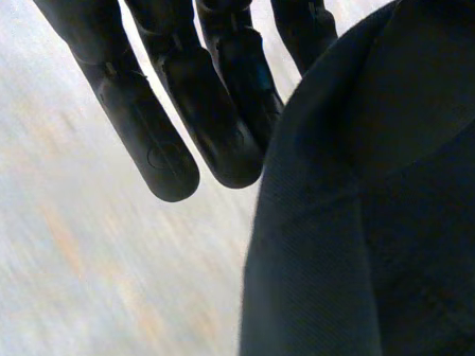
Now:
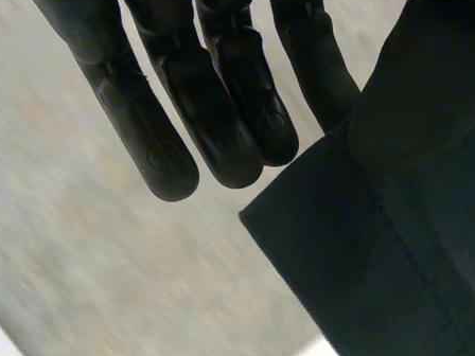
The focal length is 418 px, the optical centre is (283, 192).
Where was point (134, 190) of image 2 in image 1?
out of view
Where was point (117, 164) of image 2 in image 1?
[161, 319]
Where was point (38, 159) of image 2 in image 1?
[66, 310]
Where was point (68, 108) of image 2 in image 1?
[111, 245]
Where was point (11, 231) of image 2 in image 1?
out of view
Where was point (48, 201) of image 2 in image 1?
out of view
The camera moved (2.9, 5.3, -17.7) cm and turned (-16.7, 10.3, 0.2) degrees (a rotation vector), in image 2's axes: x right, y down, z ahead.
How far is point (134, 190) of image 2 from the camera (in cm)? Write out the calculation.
In image 1: out of view, so can't triangulate
Estimated depth: about 67.8 cm
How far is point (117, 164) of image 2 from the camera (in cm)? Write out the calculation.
In image 1: (161, 319)
Lens distortion: small
With the camera's turn undone = (161, 319) rotated by (16.7, -10.3, -0.2) degrees = (82, 198)
Disparity in x = 82 - 117 = -35 px
Pixels from centre = 82 - 283 = -201 px
Depth = (focal length * move right - pixels from centre * move ahead) / disparity = (418 * 2.9 - (-201) * (-17.7)) / (-35) = (1212.2 - 3557.7) / (-35) = -2345.5 / (-35) = 67.0 cm
